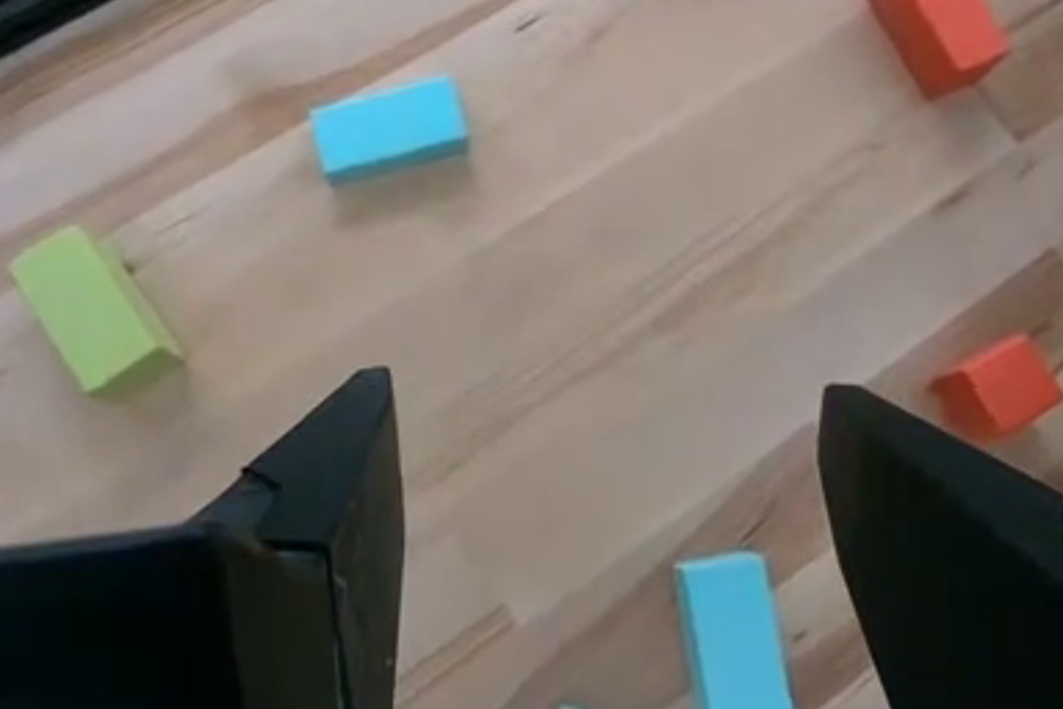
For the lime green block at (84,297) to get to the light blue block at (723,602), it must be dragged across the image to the right.
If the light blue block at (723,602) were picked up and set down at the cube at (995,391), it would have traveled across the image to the right.
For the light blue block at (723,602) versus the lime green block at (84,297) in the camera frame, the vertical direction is down.
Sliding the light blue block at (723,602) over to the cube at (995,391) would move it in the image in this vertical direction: up.
